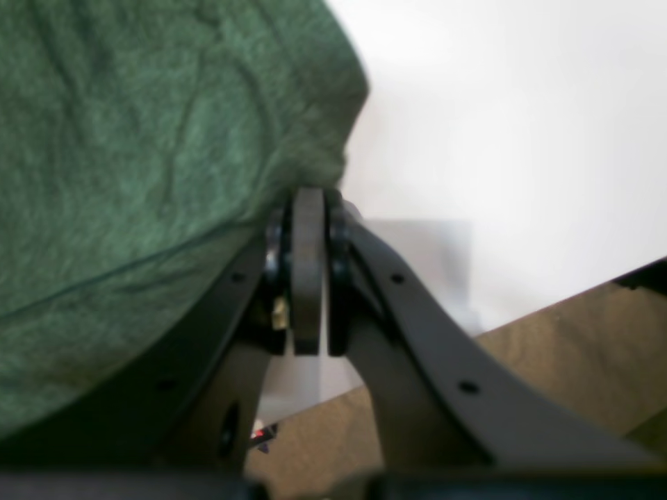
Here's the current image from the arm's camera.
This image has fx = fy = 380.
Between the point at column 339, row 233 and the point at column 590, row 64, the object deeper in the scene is the point at column 590, row 64.
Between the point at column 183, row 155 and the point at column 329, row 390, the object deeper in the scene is the point at column 329, row 390.
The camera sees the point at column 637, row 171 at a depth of 6 inches.
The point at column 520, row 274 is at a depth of 6 inches.
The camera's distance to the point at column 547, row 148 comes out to 5 inches.
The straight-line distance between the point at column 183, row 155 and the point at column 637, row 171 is 6 inches.
